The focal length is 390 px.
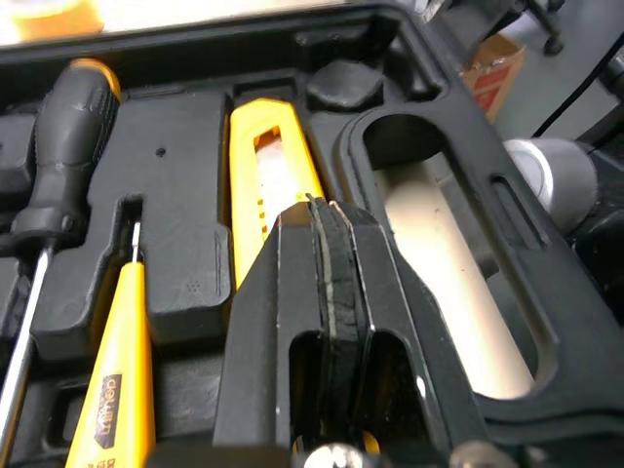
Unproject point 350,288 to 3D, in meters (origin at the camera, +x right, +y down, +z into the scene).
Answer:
(0.006, 0.009, 0.062)

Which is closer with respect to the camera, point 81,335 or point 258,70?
point 81,335

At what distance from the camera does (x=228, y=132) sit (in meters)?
0.135

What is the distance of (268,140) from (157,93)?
6.3 cm

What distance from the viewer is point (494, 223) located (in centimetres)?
9.9

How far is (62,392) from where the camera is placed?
0.096 m

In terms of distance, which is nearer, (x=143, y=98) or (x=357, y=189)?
(x=357, y=189)

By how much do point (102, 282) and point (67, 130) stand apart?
58mm

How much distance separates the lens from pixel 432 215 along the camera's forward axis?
0.126 metres

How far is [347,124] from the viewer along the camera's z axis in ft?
0.398

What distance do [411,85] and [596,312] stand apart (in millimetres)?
98

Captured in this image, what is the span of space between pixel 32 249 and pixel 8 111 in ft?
0.270

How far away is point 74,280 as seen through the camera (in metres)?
0.098

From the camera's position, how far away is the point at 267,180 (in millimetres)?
120

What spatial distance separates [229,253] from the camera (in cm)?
10.2

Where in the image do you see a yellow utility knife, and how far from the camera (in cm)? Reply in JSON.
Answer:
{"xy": [277, 165], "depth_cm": 12.4}

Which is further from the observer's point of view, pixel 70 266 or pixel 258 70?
pixel 258 70

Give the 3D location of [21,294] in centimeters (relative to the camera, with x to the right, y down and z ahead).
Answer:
(-7.7, 1.7, 9.9)
